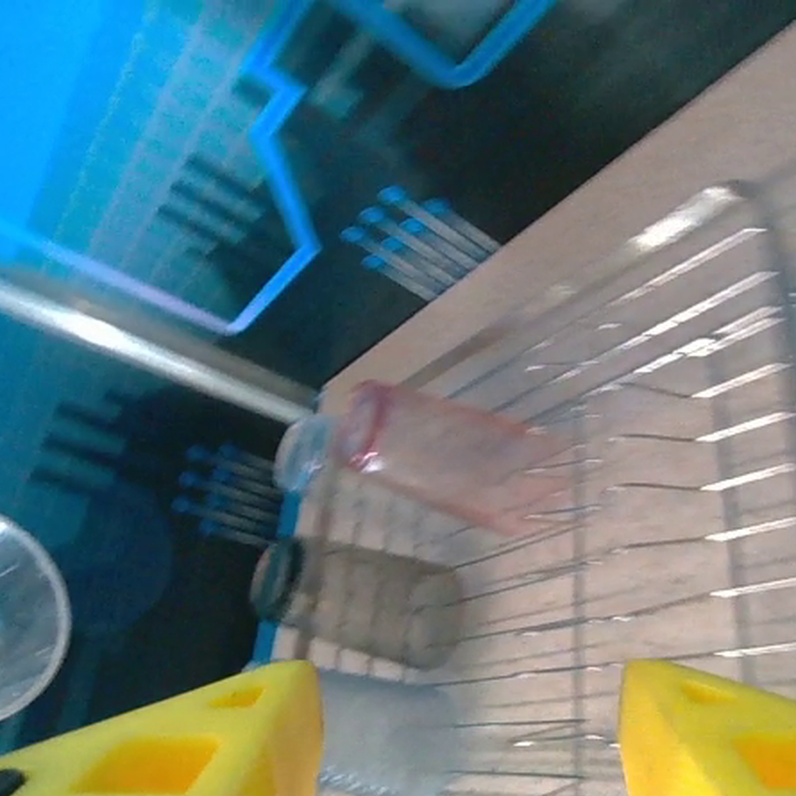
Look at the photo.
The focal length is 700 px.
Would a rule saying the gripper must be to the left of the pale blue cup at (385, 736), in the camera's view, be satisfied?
No
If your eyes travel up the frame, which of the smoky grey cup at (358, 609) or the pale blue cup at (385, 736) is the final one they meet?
The smoky grey cup
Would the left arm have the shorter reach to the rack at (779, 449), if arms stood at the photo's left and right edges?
No
